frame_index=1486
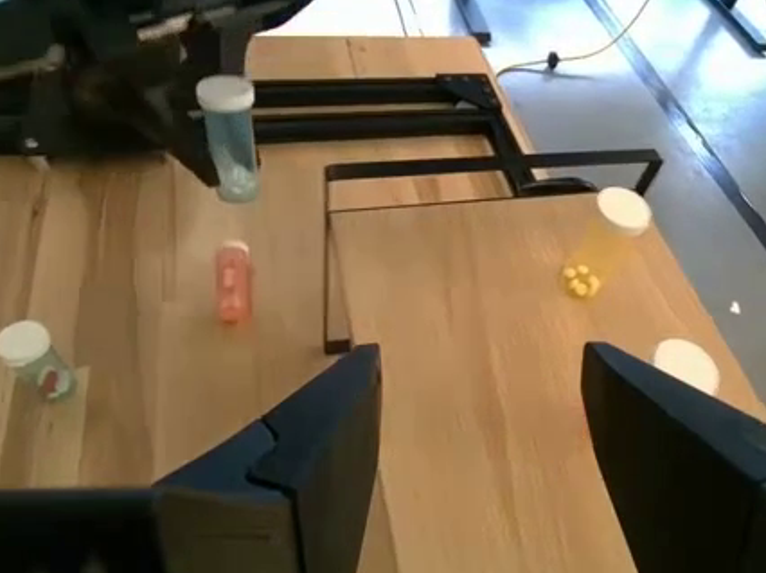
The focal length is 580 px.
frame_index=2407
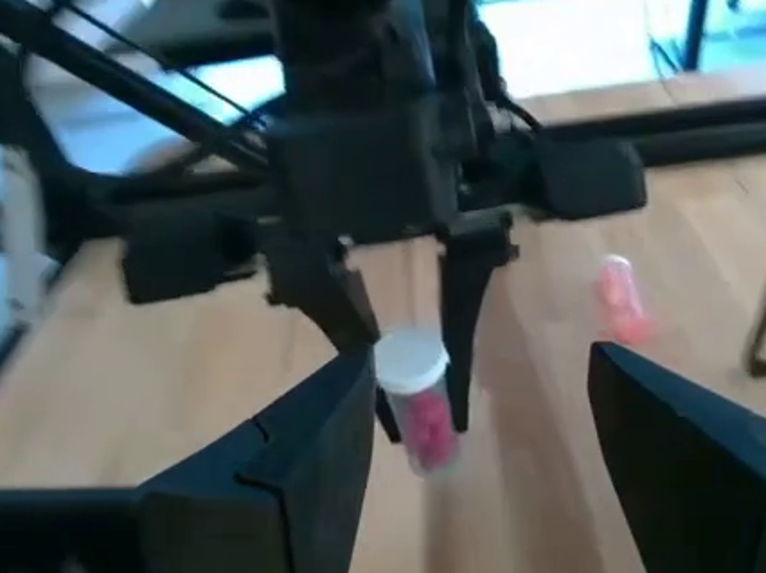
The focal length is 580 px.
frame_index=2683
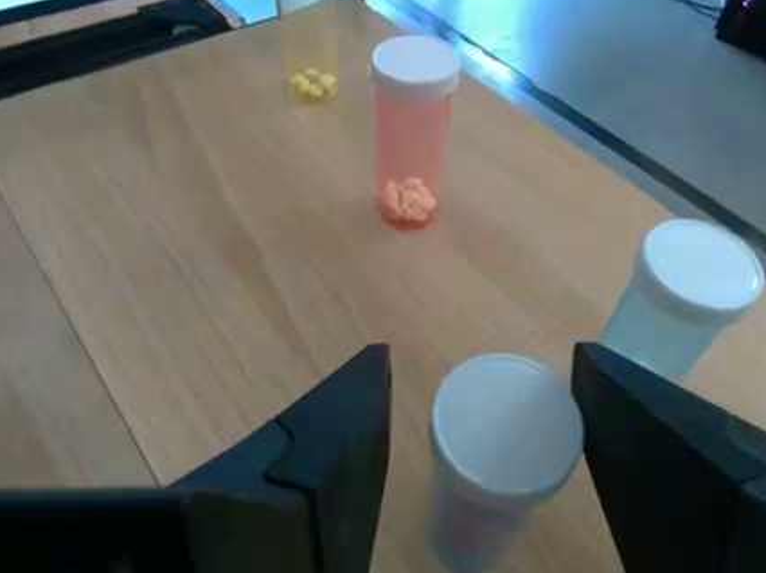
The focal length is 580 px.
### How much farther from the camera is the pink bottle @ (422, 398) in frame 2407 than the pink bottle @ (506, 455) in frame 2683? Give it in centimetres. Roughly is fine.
10 cm

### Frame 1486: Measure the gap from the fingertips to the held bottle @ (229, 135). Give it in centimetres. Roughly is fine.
22 cm

